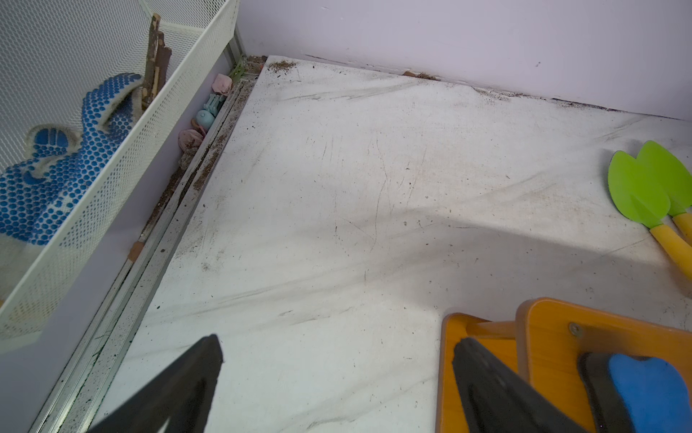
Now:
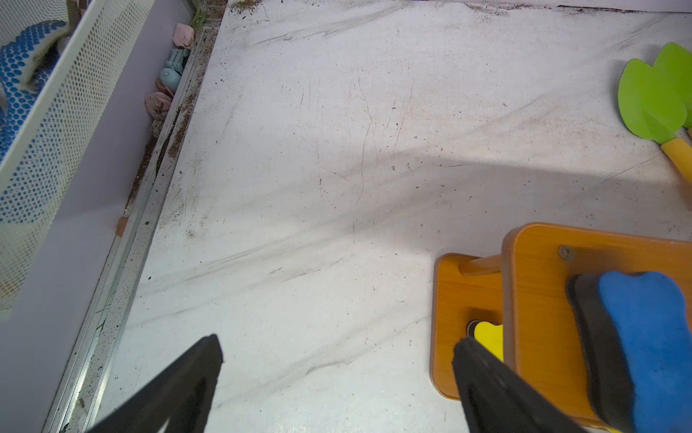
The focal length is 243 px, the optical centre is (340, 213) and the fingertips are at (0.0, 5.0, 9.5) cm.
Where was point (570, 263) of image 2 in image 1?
[580, 340]
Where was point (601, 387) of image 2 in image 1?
out of view
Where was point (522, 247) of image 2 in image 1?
[535, 320]
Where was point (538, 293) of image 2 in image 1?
[551, 367]
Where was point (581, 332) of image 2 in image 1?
[594, 410]
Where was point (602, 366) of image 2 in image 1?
out of view
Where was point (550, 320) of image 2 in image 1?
[564, 396]
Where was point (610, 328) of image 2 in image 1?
[622, 410]
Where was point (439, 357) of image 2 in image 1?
[446, 423]
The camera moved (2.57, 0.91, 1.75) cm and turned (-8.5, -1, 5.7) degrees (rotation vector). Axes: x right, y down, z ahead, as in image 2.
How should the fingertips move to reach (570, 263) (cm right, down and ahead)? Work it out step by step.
In image 1: (580, 340)
Lens distortion: small
Corrected for the turn = (580, 340) rotated by (8.5, 1, -5.7) degrees = (584, 276)
Shift in x = 584 - 570 = 14 px
Pixels from centre = 584 - 340 = 244 px
Depth = (focal length × move right - pixels from centre × move ahead) / shift = (243 × 2.57 - 244 × 1.75) / 14 = (624.51 - 427) / 14 = 197.51 / 14 = 14.1 cm
Right of the camera ≈ 13.4 cm
Down from the camera ≈ 2.7 cm
Offset = (right, down, depth) - fingertips = (13.4, 2.7, 14.1) - (0.0, 5.0, 9.5) = (13.4, -2.3, 4.6) cm
Is that point where the fingertips would close? no
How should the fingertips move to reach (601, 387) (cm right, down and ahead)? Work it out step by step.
In image 1: out of view, so can't triangulate
Depth ≈ 12.0 cm
Right of the camera ≈ 12.9 cm
Down from the camera ≈ 8.1 cm
Offset = (right, down, depth) - fingertips = (12.9, 8.1, 12.0) - (0.0, 5.0, 9.5) = (12.9, 3.1, 2.5) cm
Is that point where the fingertips would close? no
